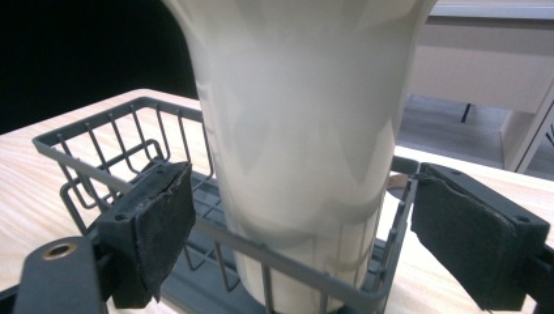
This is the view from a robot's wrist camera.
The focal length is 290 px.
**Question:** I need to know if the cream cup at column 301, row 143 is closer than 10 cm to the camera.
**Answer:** yes

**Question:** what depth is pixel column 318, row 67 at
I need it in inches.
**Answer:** 2.9

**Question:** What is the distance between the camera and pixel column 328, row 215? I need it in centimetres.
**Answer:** 10.1

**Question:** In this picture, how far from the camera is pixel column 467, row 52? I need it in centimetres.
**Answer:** 125.1

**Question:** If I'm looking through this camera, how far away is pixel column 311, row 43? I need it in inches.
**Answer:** 2.8

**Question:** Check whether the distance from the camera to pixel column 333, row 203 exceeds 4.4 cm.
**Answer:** yes

